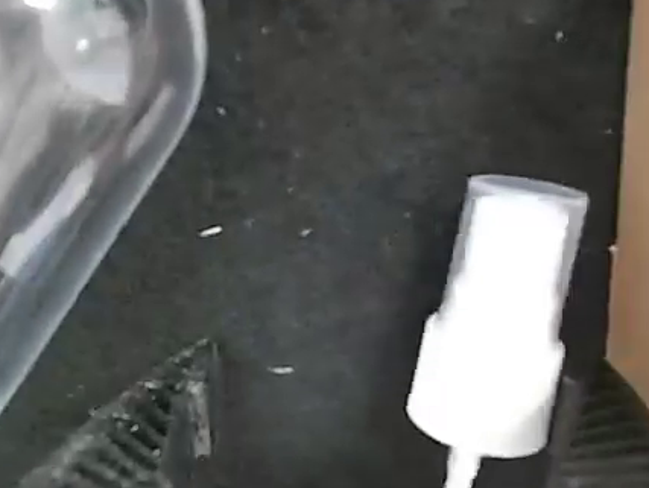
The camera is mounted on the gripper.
Work out how far the spot at pixel x=509, y=304 is from the camera's viewpoint.
a) 4.5 cm
b) 44.3 cm
c) 20.7 cm
d) 9.7 cm
d
Depth-wise, which is further back, the spot at pixel x=87, y=84 or the spot at pixel x=341, y=462?
a) the spot at pixel x=87, y=84
b) the spot at pixel x=341, y=462
b
Guess how far the spot at pixel x=561, y=158 is from the lens.
a) 25.6 cm
b) 11.7 cm
b
Depth of the spot at pixel x=447, y=377 from the viewer?
a) 10.1 cm
b) 14.8 cm
a
Does the spot at pixel x=631, y=3 fall at a range of less than 26 cm from the camera?
a) No
b) Yes
b
At what distance from the camera does the spot at pixel x=417, y=113 appear?
a) 20.1 cm
b) 64.4 cm
c) 36.0 cm
d) 11.2 cm
d
